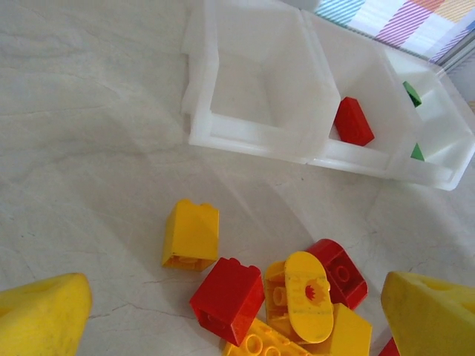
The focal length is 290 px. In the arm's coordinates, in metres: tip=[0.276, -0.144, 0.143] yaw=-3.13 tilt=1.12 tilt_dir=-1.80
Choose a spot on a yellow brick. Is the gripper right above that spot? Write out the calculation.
Yellow brick: at (191, 233)
Spot straight below the gripper: (150, 334)
Gap right in the image ≈ 0.012 m
Gap up in the image ≈ 0.058 m
Image right, in the arm's axes = (cos(yaw), sin(yaw)) = (cos(-3.13), sin(-3.13)) = (-1.000, -0.012)
Image up, in the arm's axes = (-sin(yaw), cos(yaw)) = (0.012, -1.000)
Move = gap right × image right + gap up × image up = 0.012 × (-1.000, -0.012) + 0.058 × (0.012, -1.000) = (-0.011, -0.058) m
New position = tip + move = (0.276, -0.144) + (-0.011, -0.058) = (0.265, -0.202) m
Distance to move = √((-0.011)² + (-0.058)²) = 0.059 m
Lined up (within 0.02 m)? 0.059 ≥ 0.02, so no
